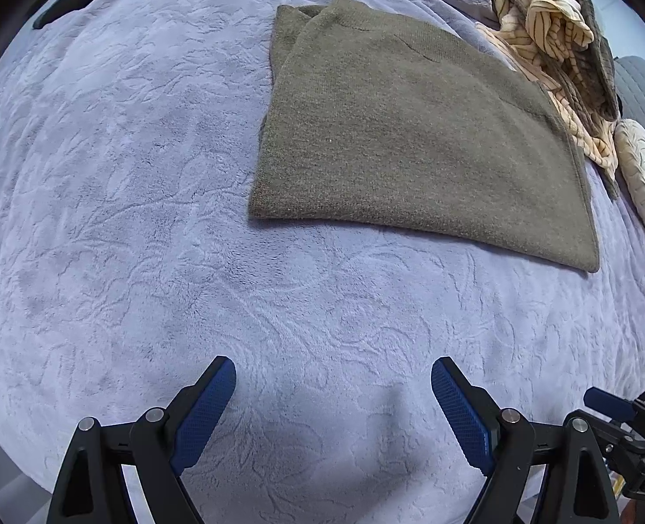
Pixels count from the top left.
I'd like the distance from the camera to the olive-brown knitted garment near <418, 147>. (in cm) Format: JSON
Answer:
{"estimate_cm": 15.7}
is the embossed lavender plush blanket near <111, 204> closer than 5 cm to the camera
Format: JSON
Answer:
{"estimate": false}
